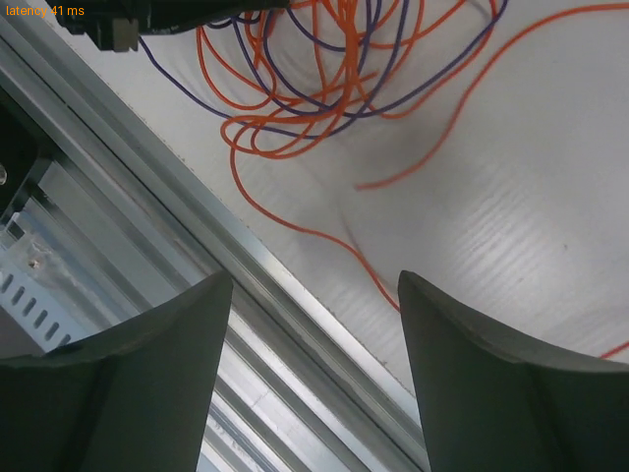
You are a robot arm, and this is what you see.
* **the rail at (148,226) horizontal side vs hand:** Left
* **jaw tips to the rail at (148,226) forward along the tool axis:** 5.9 cm
